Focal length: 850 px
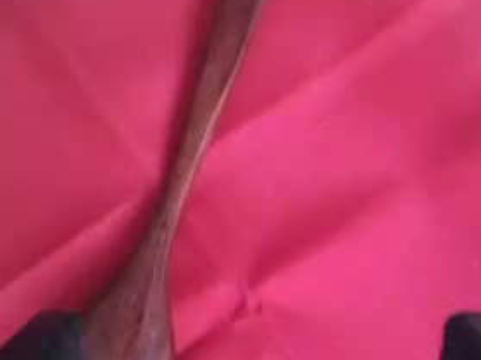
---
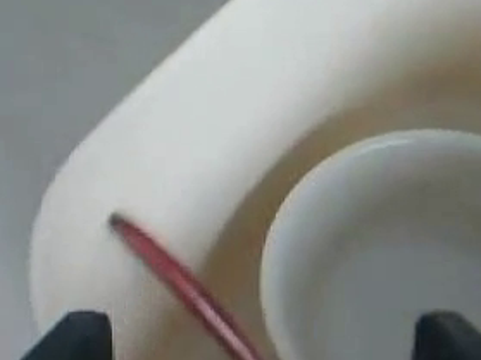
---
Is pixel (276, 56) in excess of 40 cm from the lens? No
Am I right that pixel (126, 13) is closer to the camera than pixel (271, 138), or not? No
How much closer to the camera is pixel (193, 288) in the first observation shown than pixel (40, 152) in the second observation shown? 11.1 cm
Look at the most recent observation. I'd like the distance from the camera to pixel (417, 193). Approximately 35.7 cm
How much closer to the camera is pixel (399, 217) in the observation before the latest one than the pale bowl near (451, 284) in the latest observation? 6.0 cm
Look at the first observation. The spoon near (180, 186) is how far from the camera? Approximately 28.1 cm
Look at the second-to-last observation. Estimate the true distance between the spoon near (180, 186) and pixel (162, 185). Approximately 0.6 cm
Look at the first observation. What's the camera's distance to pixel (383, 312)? Approximately 28.0 cm
